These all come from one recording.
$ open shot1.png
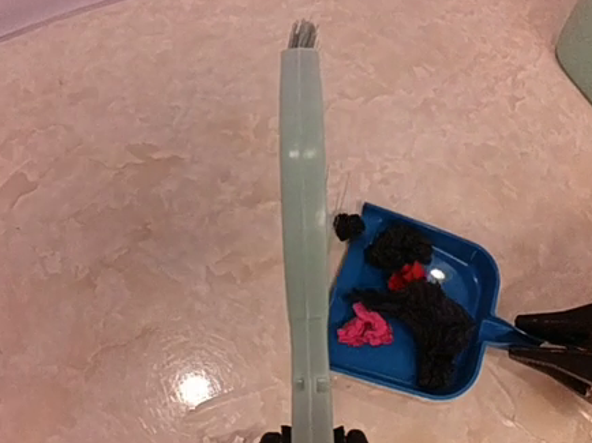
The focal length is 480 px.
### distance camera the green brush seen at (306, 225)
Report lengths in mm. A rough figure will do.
Estimated at 100 mm.

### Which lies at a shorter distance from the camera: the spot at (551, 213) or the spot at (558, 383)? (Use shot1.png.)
The spot at (558, 383).

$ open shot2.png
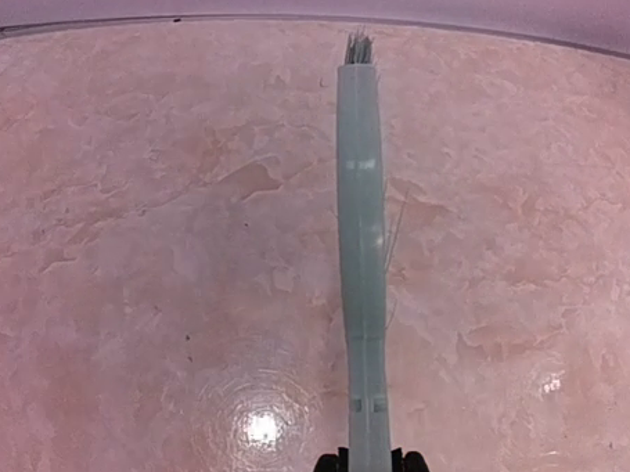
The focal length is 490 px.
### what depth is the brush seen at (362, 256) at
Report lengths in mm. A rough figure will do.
Maybe 104 mm.

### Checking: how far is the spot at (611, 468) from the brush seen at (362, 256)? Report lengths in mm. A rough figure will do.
My estimate is 275 mm.

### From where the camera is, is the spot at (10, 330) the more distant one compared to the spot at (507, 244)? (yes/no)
No

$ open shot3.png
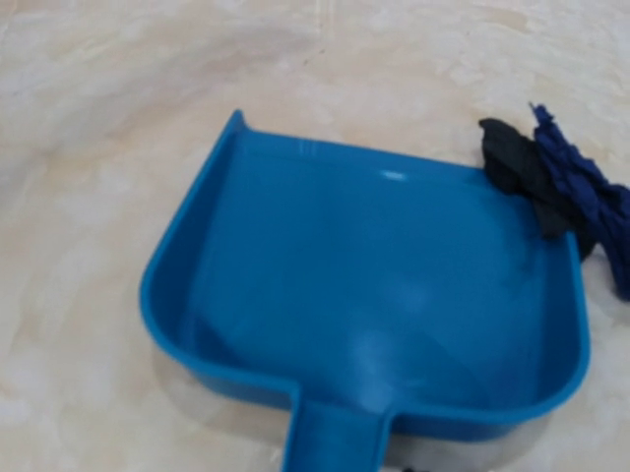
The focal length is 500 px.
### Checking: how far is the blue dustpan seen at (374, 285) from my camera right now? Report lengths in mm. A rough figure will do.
It's 151 mm away.

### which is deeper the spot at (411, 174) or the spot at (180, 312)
That would be the spot at (411, 174).

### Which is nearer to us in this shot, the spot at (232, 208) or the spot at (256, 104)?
The spot at (232, 208) is in front.

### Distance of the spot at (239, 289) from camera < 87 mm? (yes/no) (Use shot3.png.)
No

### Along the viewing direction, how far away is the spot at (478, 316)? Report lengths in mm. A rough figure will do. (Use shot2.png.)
Roughly 302 mm from the viewpoint.

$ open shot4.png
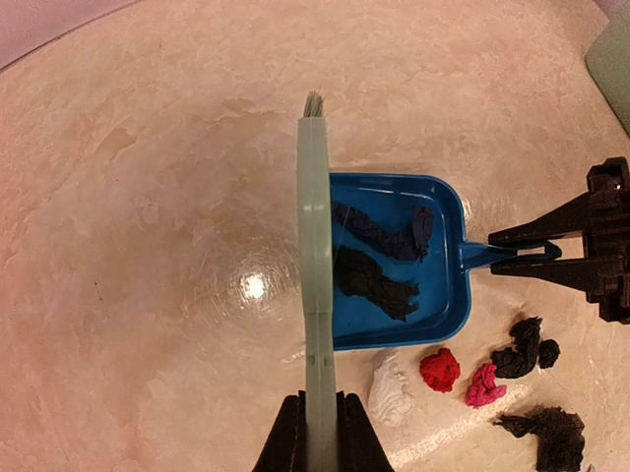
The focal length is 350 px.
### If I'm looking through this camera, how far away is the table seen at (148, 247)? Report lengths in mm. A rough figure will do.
239 mm.

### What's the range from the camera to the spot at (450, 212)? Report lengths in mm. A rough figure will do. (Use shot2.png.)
Approximately 341 mm.

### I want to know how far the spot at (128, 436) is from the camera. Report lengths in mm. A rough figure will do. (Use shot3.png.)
Roughly 122 mm from the viewpoint.

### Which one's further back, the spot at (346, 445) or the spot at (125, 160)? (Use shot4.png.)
The spot at (125, 160) is the farther one.

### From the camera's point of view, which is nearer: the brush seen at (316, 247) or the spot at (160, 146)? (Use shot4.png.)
The brush seen at (316, 247) is closest.

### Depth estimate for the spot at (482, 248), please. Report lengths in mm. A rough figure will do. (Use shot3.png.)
Its depth is about 160 mm.

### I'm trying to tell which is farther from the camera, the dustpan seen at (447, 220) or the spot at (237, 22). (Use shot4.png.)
It's the spot at (237, 22).

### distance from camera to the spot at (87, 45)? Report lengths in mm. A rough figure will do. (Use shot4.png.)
Around 283 mm.

